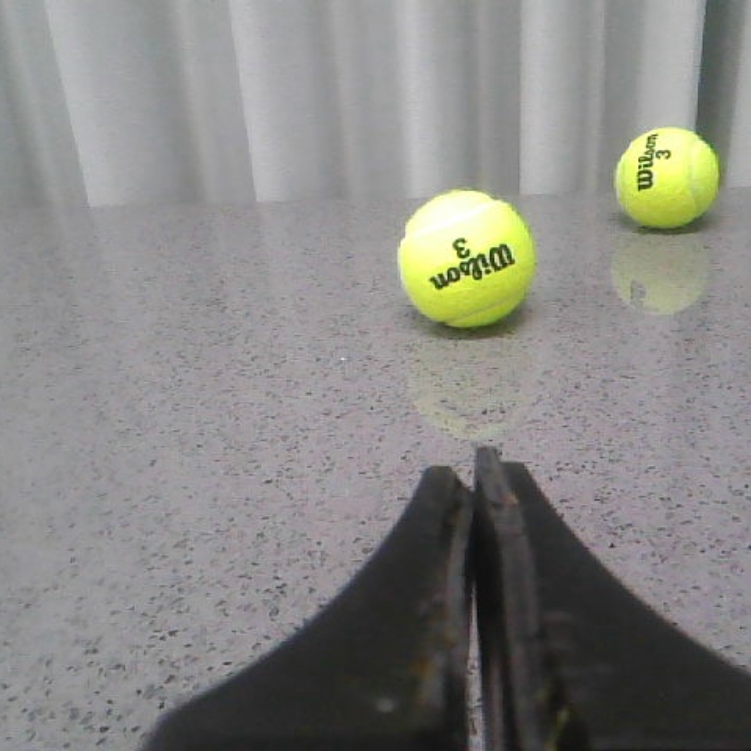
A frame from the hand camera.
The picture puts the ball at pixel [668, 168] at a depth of 50 cm.
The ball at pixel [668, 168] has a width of 7 cm.
